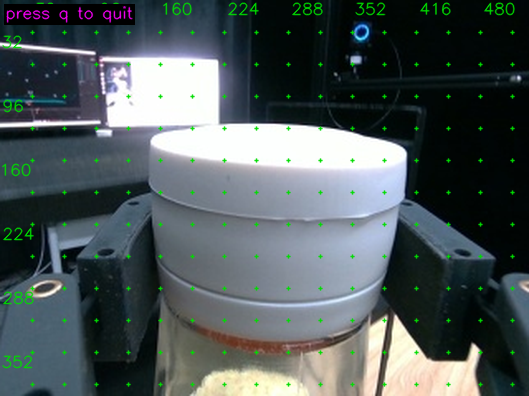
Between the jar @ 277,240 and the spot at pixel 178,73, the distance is 2.05 m.
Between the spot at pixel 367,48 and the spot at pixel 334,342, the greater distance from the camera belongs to the spot at pixel 367,48.
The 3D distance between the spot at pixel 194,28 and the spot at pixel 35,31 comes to 0.95 m.
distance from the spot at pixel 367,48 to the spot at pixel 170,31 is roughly 1.39 m
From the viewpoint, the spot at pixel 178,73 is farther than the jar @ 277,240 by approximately 1.87 m.
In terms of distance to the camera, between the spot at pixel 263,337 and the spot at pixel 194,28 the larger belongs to the spot at pixel 194,28.
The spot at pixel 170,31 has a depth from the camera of 2.24 m.
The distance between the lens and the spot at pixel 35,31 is 1.99 m.
